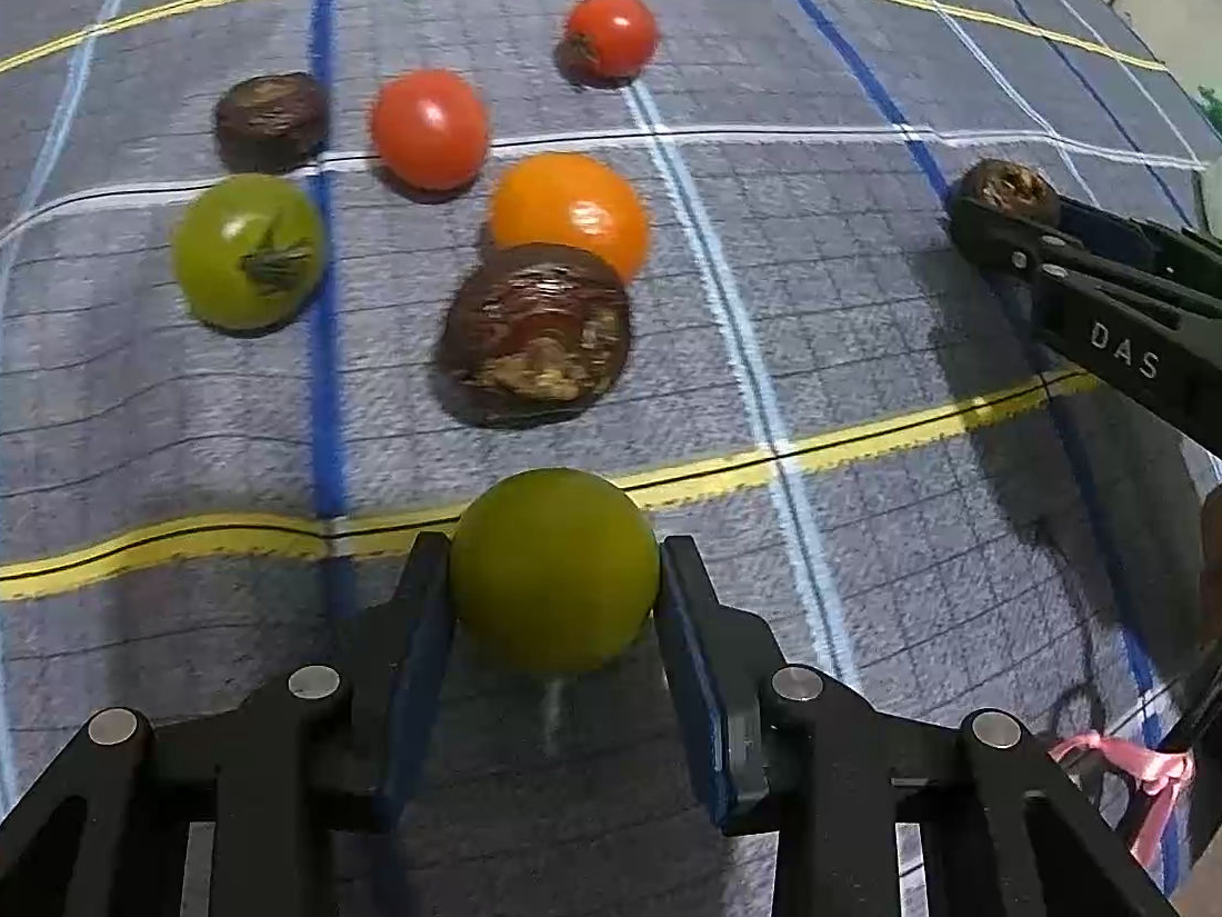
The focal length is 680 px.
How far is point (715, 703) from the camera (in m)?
0.073
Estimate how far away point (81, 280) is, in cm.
15.7
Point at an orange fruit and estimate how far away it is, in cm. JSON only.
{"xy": [577, 201], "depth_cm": 14.7}
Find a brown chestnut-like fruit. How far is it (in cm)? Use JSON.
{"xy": [533, 341], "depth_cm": 12.9}
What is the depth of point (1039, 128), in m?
0.246
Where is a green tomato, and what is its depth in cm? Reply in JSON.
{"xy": [249, 246], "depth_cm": 13.5}
